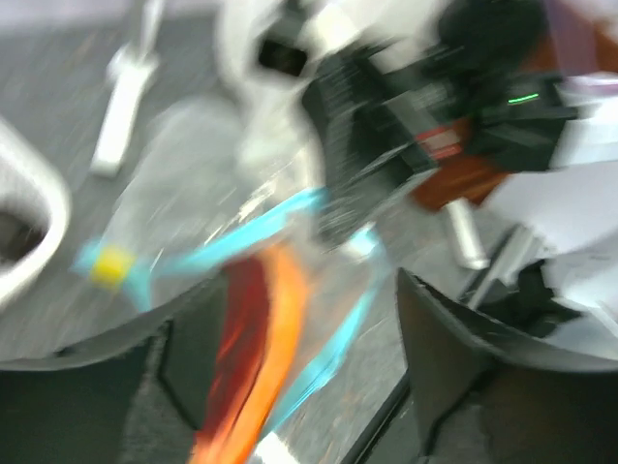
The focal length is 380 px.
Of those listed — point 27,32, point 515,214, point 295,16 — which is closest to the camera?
point 295,16

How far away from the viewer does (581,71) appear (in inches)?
18.32

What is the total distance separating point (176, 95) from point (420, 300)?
57.3 cm

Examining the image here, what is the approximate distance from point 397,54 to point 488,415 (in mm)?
234

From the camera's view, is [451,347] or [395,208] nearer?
[451,347]

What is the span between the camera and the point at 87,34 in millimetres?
570

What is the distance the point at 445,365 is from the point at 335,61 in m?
0.200

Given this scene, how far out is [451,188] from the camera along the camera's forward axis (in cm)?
62.2

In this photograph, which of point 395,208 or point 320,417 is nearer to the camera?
point 320,417

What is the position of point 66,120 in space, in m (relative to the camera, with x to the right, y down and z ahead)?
(-0.309, -0.142, 0.483)

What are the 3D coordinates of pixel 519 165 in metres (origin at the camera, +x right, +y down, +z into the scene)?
(0.168, -0.053, 0.297)

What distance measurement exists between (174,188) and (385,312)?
0.332m

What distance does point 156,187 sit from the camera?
1.600ft

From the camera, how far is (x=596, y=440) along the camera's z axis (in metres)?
0.047

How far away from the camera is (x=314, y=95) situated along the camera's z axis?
24.7 cm

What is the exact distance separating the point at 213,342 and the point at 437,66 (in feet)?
0.765

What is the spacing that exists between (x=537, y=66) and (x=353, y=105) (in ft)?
1.352

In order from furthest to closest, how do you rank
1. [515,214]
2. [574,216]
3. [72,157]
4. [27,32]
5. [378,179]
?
[515,214], [574,216], [27,32], [72,157], [378,179]

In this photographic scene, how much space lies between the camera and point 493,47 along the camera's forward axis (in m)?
0.247

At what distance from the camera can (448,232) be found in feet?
2.224

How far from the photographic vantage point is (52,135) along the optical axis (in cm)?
46.6

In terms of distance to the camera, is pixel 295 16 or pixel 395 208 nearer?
pixel 295 16

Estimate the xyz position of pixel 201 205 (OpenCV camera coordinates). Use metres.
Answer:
(-0.140, -0.034, 0.500)
